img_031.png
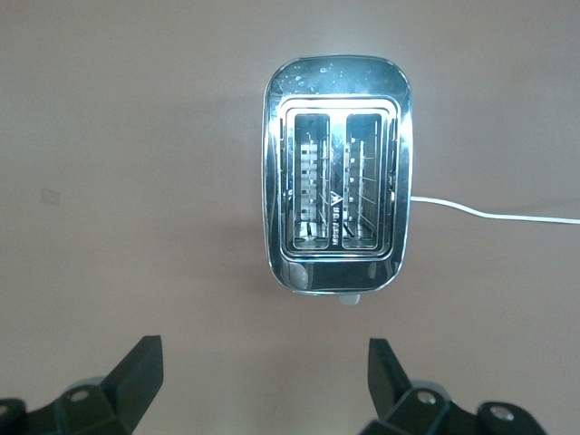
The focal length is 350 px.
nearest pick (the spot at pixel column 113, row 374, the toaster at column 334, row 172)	The spot at pixel column 113, row 374.
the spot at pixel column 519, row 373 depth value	0.596 m.
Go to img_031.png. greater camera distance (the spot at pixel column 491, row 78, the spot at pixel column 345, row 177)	The spot at pixel column 491, row 78.
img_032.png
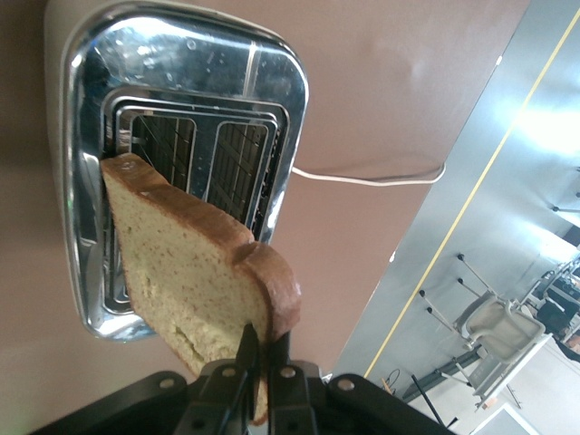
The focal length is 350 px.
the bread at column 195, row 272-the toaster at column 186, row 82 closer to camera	The bread.
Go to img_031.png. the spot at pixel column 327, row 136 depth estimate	0.361 m.
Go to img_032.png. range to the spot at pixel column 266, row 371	0.146 m.
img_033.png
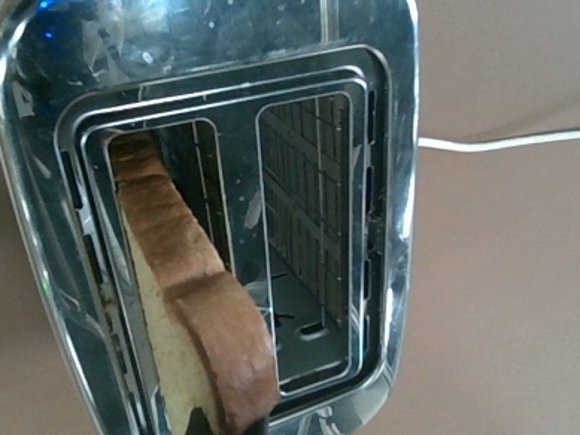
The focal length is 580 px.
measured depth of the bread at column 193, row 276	0.158 m.
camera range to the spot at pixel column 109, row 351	0.220 m.
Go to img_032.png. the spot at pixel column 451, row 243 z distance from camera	3.144 m.
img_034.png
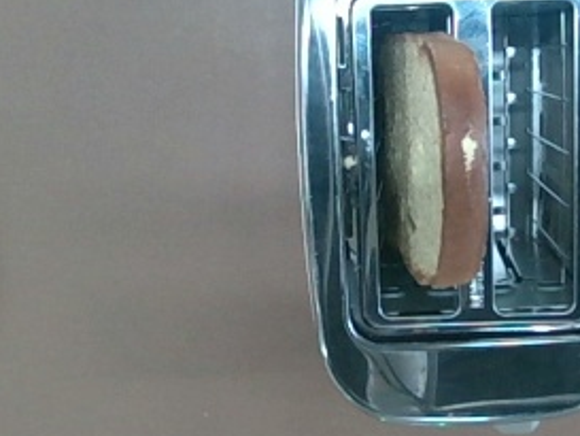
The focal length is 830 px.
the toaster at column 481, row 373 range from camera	0.371 m.
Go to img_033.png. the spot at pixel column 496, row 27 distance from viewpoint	0.452 m.
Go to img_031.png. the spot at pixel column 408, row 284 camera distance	0.572 m.
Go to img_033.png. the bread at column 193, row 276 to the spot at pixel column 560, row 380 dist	0.697 m.
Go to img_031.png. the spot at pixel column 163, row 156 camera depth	0.541 m.
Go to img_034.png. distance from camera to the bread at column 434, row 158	0.315 m.
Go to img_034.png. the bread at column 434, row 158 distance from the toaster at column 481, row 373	0.113 m.
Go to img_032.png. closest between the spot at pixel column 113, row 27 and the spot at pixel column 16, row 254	The spot at pixel column 113, row 27.
